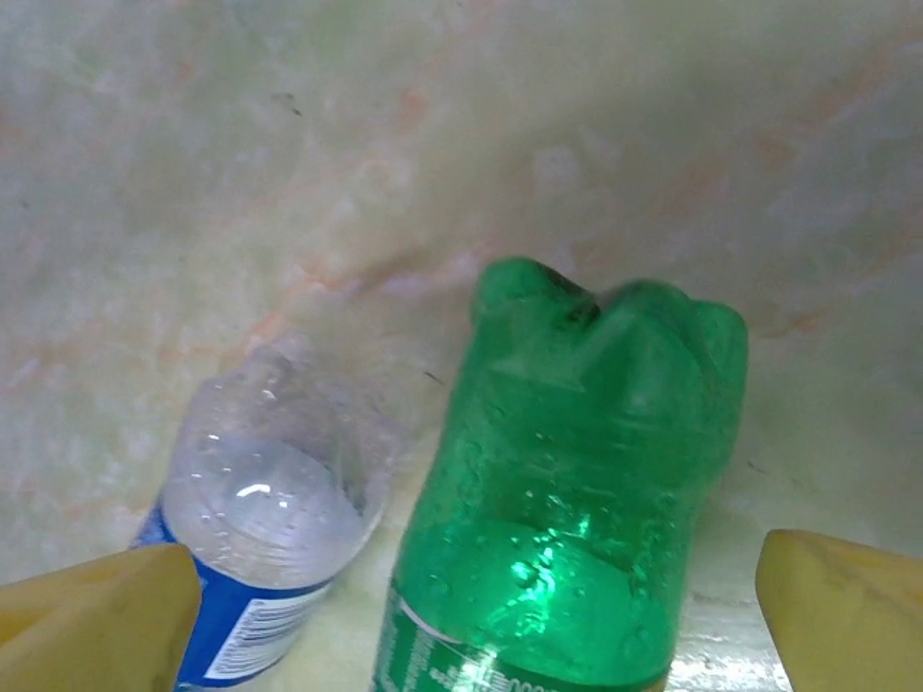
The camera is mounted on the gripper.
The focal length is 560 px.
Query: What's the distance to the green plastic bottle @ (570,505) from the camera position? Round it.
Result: about 4 inches
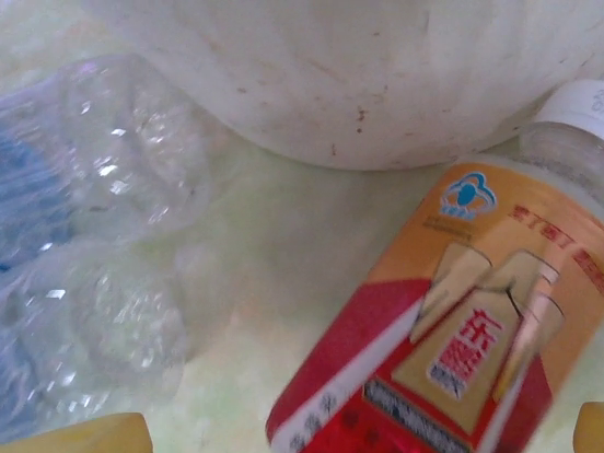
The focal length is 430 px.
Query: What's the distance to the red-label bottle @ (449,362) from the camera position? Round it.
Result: about 4 inches
